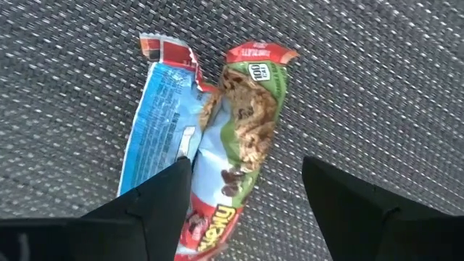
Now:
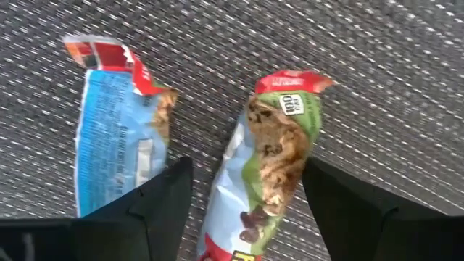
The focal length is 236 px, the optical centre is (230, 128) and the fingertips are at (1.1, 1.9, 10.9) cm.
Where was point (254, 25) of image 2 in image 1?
[263, 16]
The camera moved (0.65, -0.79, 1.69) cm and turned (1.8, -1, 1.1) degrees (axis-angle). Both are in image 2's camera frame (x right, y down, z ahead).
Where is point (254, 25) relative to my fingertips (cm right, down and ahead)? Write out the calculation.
Match in image 1: (263, 16)
Lens distortion: small, but the parallax is too slight for a reliable depth
Depth ≈ 9.3 cm
Right of the camera = (x - centre x) * depth / focal length = (254 - 230) * 9.3 / 236 = 0.9 cm
Down from the camera = (y - centre y) * depth / focal length = (25 - 128) * 9.3 / 236 = -4.1 cm
From the fingertips = (right, down, depth) - fingertips = (0.9, -4.1, 9.3) - (1.1, 1.9, 10.9) = (-0.2, -6.0, -1.6) cm
Would closing now pinch that exact spot? no
